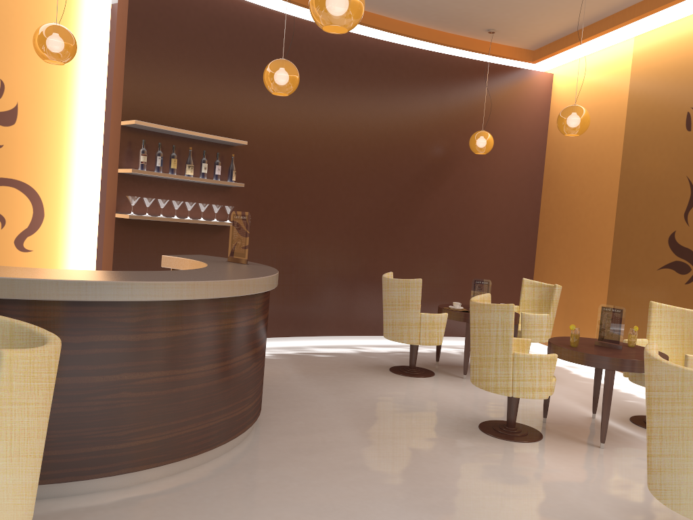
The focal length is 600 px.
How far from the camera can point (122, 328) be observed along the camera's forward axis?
304cm

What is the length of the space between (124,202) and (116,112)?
33.7 inches

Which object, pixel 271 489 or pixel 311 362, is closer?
pixel 271 489

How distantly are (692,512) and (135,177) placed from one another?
514 centimetres

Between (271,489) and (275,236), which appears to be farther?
(275,236)

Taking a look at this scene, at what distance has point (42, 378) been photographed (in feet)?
6.26

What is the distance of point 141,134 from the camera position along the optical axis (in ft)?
19.0

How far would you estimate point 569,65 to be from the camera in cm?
794

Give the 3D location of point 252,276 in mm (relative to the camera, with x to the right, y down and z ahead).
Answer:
(-590, 104, 3775)

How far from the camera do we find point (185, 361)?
330 cm

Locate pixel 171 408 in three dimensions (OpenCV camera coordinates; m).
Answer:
(-0.95, 0.81, 3.26)

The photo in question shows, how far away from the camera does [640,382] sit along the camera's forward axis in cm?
498

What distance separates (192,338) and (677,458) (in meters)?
2.43

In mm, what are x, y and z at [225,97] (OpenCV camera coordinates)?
(-1291, -1739, 6414)

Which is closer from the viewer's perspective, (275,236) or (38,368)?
(38,368)

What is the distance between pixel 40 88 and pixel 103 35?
0.94 metres

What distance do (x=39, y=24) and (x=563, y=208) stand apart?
635 cm

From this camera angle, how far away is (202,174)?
615 cm

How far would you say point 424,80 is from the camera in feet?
25.2

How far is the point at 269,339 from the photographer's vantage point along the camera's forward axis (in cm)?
713

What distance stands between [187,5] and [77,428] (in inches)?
180

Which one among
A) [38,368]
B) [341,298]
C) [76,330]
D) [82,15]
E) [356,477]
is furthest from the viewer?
[341,298]

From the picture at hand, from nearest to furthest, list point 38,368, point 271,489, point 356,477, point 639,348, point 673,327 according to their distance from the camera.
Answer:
point 38,368, point 271,489, point 356,477, point 639,348, point 673,327
